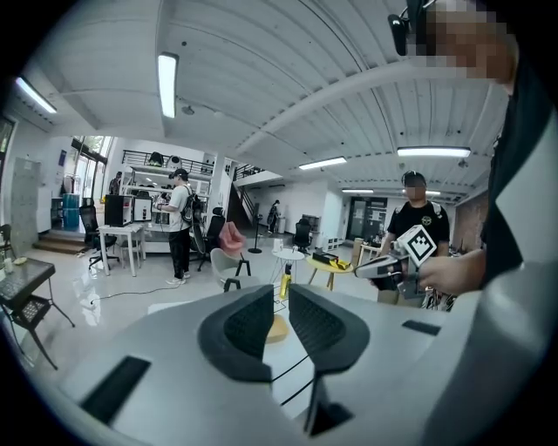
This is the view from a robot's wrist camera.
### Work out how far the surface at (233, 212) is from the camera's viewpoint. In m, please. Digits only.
6.256

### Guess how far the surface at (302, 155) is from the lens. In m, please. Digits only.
3.353

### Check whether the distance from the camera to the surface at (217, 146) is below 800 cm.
Yes.

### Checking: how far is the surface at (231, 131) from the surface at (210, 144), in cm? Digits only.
85.2

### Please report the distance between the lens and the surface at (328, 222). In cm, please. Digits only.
506.3

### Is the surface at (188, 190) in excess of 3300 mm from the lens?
No.

